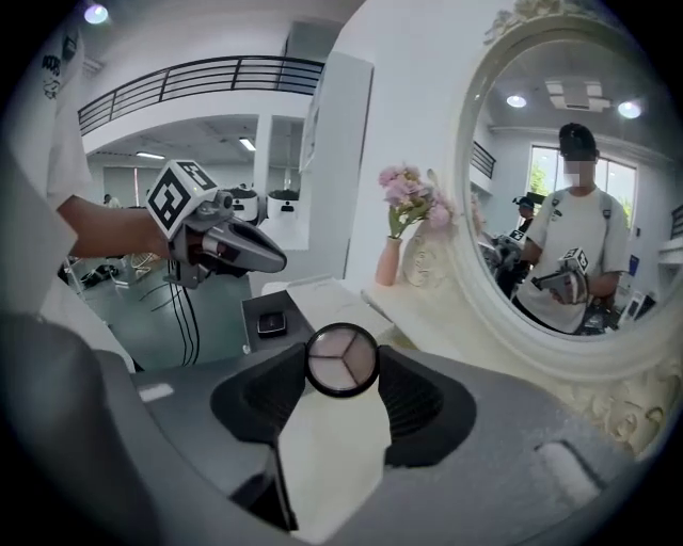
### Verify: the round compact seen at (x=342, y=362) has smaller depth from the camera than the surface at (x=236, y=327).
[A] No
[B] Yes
B

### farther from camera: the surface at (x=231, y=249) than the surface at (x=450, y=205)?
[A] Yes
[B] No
B

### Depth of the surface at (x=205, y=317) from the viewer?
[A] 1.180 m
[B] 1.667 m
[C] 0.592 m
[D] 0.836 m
A

